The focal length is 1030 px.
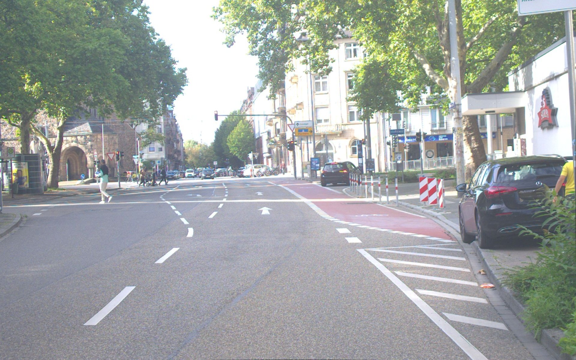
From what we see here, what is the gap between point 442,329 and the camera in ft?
30.3

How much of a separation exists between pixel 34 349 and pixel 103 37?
176 ft

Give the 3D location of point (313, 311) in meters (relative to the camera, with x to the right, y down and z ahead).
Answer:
(0.28, 1.36, 10.39)

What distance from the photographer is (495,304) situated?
1077 cm

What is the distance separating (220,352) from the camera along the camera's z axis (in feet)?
26.7

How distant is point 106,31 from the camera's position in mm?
60844

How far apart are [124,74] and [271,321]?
2201 inches

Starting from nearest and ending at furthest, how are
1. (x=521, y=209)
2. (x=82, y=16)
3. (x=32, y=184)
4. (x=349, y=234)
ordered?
(x=521, y=209)
(x=349, y=234)
(x=82, y=16)
(x=32, y=184)

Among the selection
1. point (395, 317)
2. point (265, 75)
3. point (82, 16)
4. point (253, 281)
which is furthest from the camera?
point (82, 16)

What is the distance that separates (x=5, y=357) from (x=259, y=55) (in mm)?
38890

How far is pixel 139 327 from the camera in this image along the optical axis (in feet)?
31.3

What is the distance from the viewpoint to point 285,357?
315 inches

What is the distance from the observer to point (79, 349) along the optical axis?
847 cm

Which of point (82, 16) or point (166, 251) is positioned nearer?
point (166, 251)

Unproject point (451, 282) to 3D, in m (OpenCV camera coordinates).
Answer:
(2.07, 1.32, 12.84)

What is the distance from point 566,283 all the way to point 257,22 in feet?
119

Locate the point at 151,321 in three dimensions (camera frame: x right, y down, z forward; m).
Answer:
(-1.28, 1.38, 9.80)

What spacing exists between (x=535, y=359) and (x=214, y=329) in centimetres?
292

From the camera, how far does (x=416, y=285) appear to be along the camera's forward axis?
12521 millimetres

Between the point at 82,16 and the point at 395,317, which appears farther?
the point at 82,16

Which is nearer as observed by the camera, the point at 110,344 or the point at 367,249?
the point at 110,344

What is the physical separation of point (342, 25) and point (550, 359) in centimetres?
3291

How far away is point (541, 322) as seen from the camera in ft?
27.9
